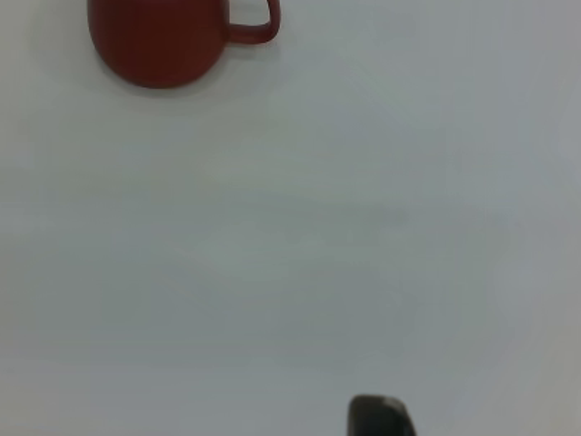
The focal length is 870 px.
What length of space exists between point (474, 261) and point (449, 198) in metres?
0.044

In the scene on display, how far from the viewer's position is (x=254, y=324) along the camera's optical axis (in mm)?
483

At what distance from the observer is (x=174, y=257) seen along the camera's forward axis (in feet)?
1.647

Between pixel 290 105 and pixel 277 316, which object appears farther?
pixel 290 105

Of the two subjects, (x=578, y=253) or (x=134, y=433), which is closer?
(x=134, y=433)

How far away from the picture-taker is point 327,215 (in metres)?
0.524

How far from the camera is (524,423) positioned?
46.4 cm

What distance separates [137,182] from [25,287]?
3.66 inches

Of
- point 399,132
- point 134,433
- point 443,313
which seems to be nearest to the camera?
point 134,433

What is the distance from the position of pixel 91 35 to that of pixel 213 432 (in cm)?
27.2

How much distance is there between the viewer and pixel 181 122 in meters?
0.554

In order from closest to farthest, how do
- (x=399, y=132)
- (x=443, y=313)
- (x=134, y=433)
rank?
1. (x=134, y=433)
2. (x=443, y=313)
3. (x=399, y=132)

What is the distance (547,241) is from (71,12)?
34.8cm

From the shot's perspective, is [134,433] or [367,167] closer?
[134,433]

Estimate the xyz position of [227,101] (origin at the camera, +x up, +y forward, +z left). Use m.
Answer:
(0.076, 0.566, 0.041)

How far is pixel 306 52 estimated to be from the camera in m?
0.592

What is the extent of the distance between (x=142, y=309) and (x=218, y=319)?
4.3 cm

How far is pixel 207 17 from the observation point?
52.8 centimetres

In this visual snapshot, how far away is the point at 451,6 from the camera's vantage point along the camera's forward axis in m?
0.623

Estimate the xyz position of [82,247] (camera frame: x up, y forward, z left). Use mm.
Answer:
(-17, 501, 121)

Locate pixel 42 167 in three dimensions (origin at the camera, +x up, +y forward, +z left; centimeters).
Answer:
(3.1, 52.9, 15.2)

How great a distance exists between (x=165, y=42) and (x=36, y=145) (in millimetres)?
104

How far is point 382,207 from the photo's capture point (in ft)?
1.738
